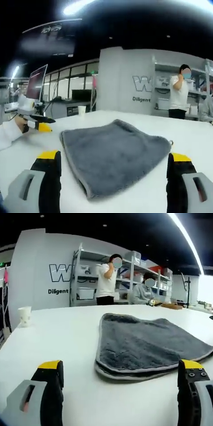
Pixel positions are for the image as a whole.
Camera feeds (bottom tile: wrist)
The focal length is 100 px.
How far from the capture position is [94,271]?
2048 millimetres

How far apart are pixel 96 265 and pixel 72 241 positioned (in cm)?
120.9

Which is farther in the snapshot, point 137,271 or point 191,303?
point 191,303

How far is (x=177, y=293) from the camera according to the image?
16.158ft

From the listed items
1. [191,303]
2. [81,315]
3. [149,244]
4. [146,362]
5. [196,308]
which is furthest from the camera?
[191,303]

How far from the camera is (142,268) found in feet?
9.36

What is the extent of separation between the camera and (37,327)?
1.176 ft

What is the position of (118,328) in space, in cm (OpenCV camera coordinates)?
(4.0, 3.2, 34.6)

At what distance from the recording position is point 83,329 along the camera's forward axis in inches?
15.04

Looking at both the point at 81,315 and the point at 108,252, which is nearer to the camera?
the point at 81,315

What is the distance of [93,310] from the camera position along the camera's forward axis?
75.8 centimetres

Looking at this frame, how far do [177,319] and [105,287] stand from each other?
1.40m

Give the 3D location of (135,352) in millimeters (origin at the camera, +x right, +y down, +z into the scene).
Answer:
(62, 73, 205)

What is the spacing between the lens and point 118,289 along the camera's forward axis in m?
3.05

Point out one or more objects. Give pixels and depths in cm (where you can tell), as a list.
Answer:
- white table (60, 342): 27.1 cm
- paper cup (24, 316)

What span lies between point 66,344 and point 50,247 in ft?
9.16

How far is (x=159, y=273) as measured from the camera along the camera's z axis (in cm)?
318.1

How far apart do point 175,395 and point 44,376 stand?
0.18 m
